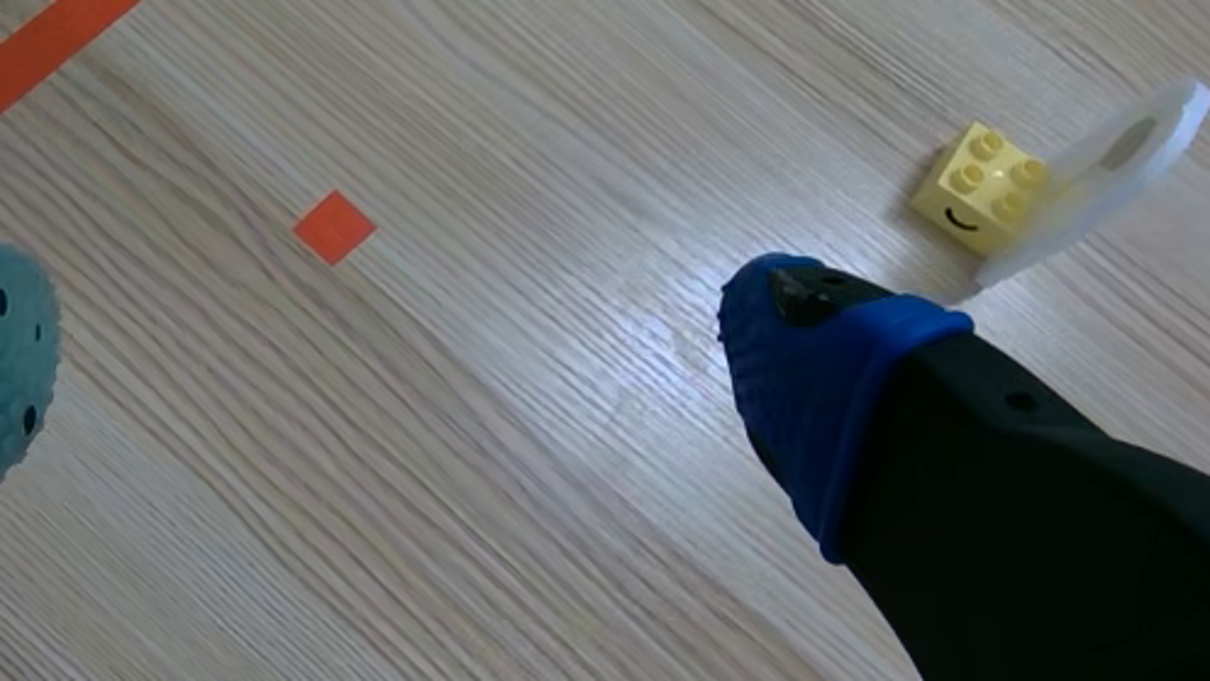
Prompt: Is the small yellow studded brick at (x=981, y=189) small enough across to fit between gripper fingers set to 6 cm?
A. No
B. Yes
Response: B

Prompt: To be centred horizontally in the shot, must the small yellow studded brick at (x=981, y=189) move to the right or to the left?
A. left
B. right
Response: A

